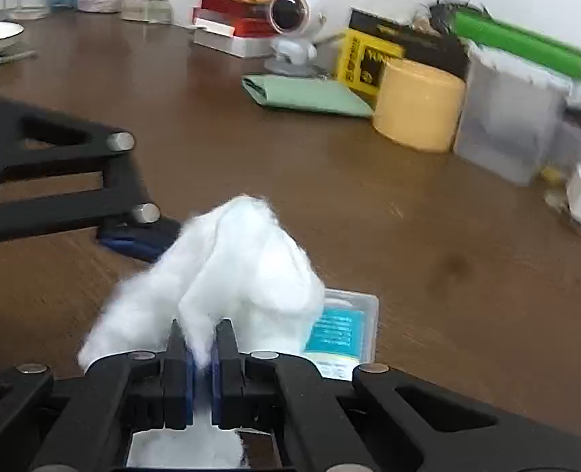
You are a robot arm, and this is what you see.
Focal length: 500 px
the spot at (x=63, y=14) distance from viewpoint	36 inches
distance between the spot at (x=311, y=431) and the spot at (x=265, y=253)	4 inches
range offset the spot at (x=467, y=364) behind the spot at (x=311, y=431)	7 inches
distance the spot at (x=63, y=14) to the spot at (x=214, y=347)	41 inches
distance from camera to the spot at (x=214, y=347)	5 inches
distance camera to the spot at (x=112, y=113)	18 inches
